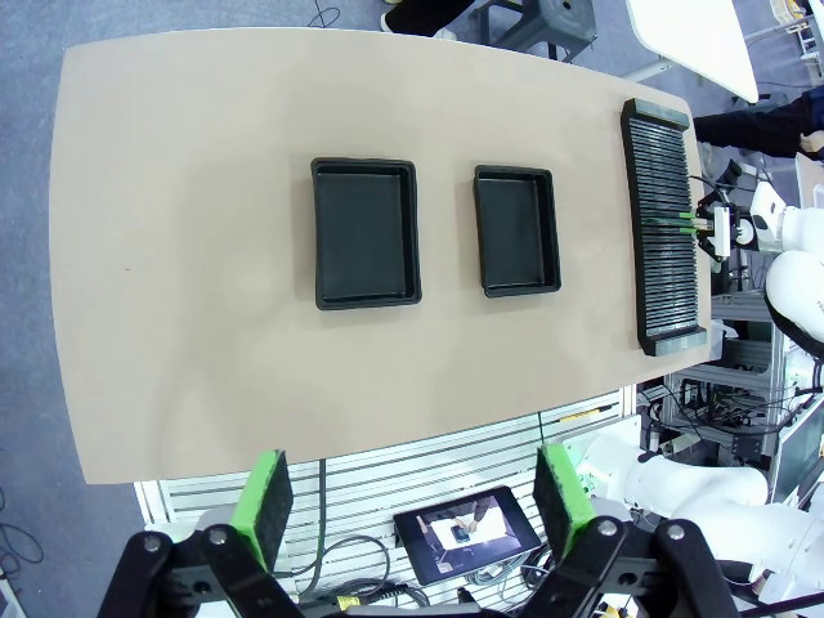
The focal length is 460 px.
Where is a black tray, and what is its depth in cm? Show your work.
Position in the image: (365, 196)
Edges: (317, 234), (417, 231)
Size in pixels = √((417 − 317)² + (234 − 231)²) = 100 px
Real size ≈ 13.0 cm
Distance = focal length × real size ÷ size in pixels = 460 × 13.0 ÷ 100 = 59.8 cm
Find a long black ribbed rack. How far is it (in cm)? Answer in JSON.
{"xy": [653, 129], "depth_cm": 76.9}
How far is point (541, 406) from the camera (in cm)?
72.8
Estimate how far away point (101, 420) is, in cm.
48.8
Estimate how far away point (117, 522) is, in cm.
122.8
